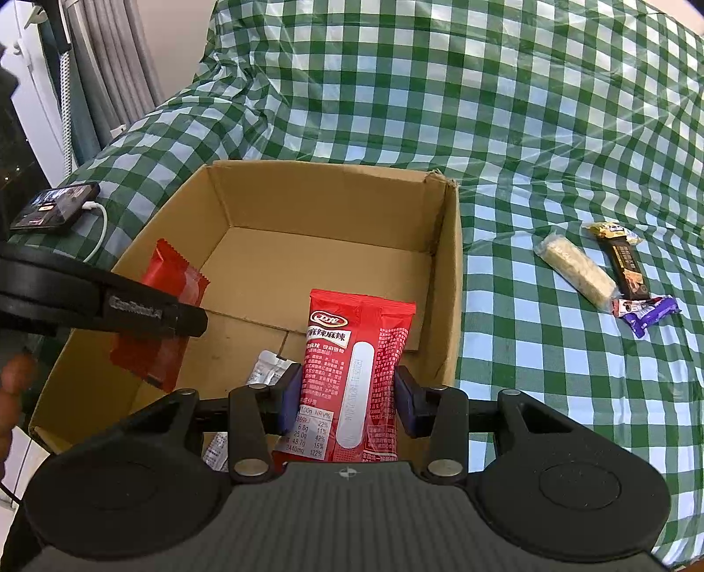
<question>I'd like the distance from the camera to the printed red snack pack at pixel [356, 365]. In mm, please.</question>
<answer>139</answer>
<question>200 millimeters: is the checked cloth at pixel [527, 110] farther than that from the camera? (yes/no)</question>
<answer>yes</answer>
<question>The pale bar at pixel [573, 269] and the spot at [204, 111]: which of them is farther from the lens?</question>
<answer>spot at [204, 111]</answer>
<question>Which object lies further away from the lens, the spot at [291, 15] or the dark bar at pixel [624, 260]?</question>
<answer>spot at [291, 15]</answer>
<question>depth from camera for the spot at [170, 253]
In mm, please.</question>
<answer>166</answer>
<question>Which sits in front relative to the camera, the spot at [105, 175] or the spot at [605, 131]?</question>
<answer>spot at [105, 175]</answer>
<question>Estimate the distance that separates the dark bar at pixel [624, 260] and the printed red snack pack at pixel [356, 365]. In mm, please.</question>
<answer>435</answer>
